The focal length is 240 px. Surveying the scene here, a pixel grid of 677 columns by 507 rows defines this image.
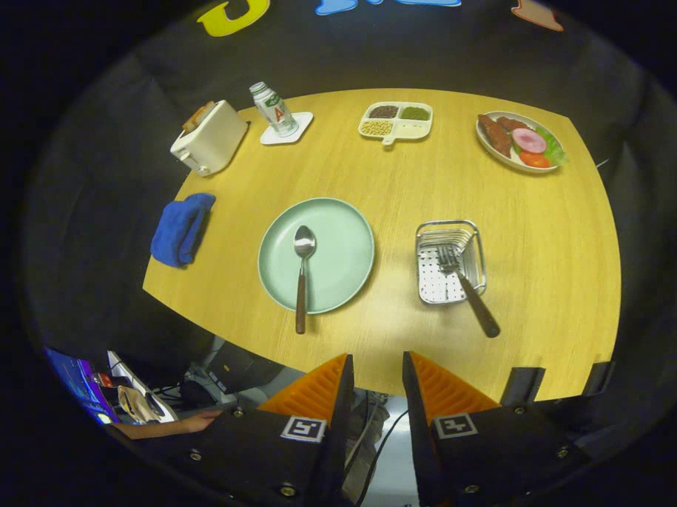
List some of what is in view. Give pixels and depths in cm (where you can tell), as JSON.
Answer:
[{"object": "counter", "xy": [544, 282], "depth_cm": 26.5}, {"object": "toaster", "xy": [210, 138], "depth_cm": 50.8}, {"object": "wire cutlery holder", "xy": [432, 281]}, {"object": "plate", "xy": [345, 238], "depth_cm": 39.3}, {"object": "fork", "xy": [467, 286]}, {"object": "spoon", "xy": [302, 271], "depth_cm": 37.6}]

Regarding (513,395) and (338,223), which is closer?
(513,395)

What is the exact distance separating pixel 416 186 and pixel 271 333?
0.383 meters

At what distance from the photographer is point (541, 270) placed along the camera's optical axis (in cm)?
27.2

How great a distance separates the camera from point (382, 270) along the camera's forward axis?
361 millimetres

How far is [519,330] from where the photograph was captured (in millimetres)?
259

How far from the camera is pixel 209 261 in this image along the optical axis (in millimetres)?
490

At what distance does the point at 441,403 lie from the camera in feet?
0.251

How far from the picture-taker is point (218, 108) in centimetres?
50.4

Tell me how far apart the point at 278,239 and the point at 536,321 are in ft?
1.492

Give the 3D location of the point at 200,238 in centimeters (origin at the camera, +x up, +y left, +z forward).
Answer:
(4.5, 33.9, 52.6)

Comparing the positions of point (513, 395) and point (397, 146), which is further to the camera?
point (397, 146)

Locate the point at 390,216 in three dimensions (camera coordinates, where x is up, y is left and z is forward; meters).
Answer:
(0.070, -0.084, 0.388)

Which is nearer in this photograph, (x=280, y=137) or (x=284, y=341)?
(x=284, y=341)

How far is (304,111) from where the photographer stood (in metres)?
0.596

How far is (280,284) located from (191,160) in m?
0.483

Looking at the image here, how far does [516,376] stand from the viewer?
0.754 ft

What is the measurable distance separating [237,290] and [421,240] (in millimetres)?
350
